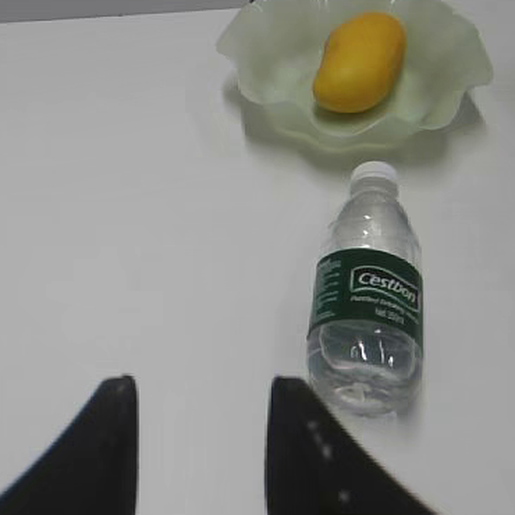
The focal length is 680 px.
Operator: How wide does the hand have to open to take the bottle located at (366, 327)? In centimetres, please.
Robot: Roughly 5.7 cm.
Operator: Next: overall length of the bottle located at (366, 327). In centimetres, please.
Robot: around 16.0 cm
Operator: Kindly provide the distance between the mango located at (362, 56) and the bottle located at (366, 327). In centimetres, please.
Robot: Somewhere around 28.1 cm.
Operator: Set the gripper width for the mango located at (362, 56): how wide is it? In centimetres, please.
Robot: Maybe 6.3 cm.
Operator: What distance is the bottle located at (366, 327) from the camera at? In centimetres, please.
Robot: Around 34.7 cm.
